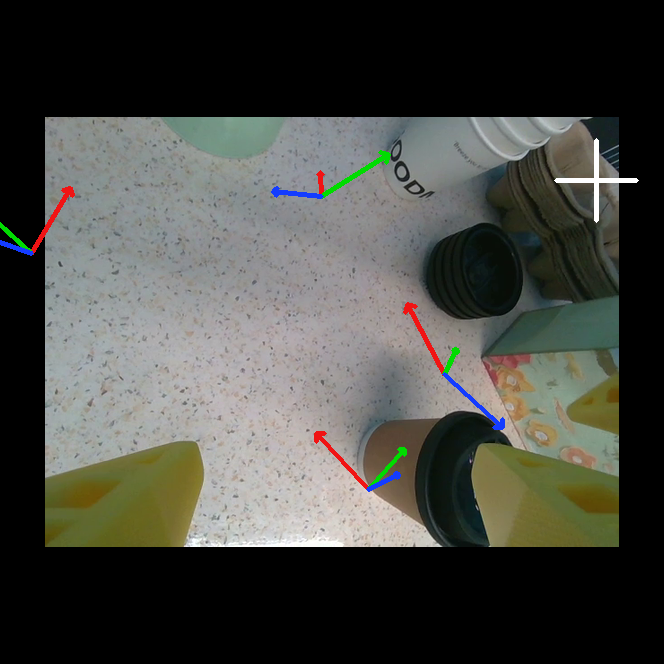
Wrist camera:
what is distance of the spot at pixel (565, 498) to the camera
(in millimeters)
62 mm or so.
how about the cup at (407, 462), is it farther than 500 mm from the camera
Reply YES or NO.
NO
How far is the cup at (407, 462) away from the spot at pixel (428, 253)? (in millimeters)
Straight line: 225 mm.
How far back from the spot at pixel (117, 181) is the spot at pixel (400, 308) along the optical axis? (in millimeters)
Close to 112 mm.
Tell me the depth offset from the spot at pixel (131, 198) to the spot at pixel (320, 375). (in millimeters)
The spot at pixel (320, 375) is farther by 55 mm.
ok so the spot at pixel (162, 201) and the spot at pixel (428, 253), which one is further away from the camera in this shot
Probably the spot at pixel (428, 253).
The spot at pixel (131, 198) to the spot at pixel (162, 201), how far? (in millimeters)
Estimated: 19 mm.
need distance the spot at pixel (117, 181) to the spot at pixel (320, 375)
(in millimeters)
The distance is about 199 mm.
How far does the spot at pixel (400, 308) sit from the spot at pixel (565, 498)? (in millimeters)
Estimated: 284 mm.
